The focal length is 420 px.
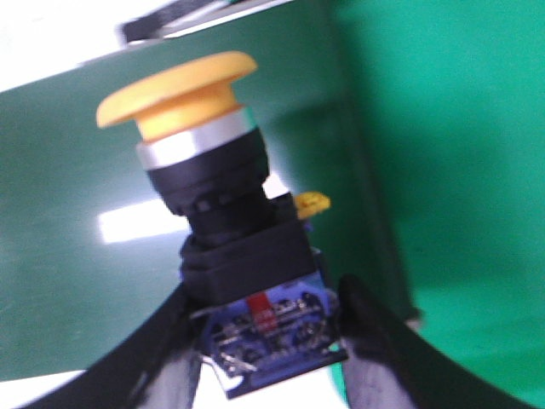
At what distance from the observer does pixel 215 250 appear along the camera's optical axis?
99 mm

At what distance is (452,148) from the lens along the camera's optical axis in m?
0.246

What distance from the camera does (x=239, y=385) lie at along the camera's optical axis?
10.4 cm

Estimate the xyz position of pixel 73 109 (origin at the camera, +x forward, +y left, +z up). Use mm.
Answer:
(213, 99, 43)

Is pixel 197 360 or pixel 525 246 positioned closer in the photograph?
pixel 197 360

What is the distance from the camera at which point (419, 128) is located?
24.9cm

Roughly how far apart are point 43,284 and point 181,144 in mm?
168

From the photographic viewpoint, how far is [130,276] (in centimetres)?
21.1

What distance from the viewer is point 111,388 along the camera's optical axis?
2.53 inches

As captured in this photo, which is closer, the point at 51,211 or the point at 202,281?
the point at 202,281

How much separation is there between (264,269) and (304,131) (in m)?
0.107

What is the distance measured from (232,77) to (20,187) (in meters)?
0.171

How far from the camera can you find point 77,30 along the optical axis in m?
0.273

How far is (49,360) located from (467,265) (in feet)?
0.774

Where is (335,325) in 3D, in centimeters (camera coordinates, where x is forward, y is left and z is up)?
(10.4, -1.6, -3.3)

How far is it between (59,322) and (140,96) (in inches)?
6.83

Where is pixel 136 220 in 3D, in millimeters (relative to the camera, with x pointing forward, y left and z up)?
(210, 66, -13)

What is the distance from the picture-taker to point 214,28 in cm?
19.9

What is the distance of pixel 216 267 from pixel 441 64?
209 mm

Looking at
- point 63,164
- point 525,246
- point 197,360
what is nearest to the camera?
point 197,360

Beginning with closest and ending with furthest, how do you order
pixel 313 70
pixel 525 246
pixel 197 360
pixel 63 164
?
pixel 197 360
pixel 313 70
pixel 63 164
pixel 525 246

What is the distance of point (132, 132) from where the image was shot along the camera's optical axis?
0.208m

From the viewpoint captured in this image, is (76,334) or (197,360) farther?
(76,334)
